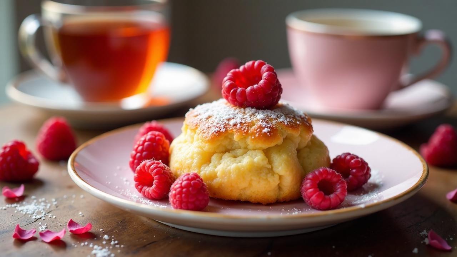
[request] how far the raspberry located at (x=252, y=86) from the pink ceramic teacup located at (x=357, y=54)
(in mm) Digits only.
[reply] 143
[request] whether point (x=110, y=140) is farther from the viewer than the pink ceramic teacup
[reply] no
[request] Find the distance between point (x=213, y=192) and the baked pastry located at (x=247, y=151). (in mm) Digits only.
[reply] 25
[request] Find the distance between the baked pastry and the camera. (in mm) Digits only.
[reply] 359
[request] How far do you reckon point (x=323, y=182) is from point (x=252, y=170), in mm? Digits only.
[reply] 32
[request] For this image, determine the depth of the raspberry located at (x=252, y=86). (in mm) Digits only.
[reply] 365
[request] What distance is point (x=252, y=170) from the camera at, in mm? Digits only.
[reply] 351
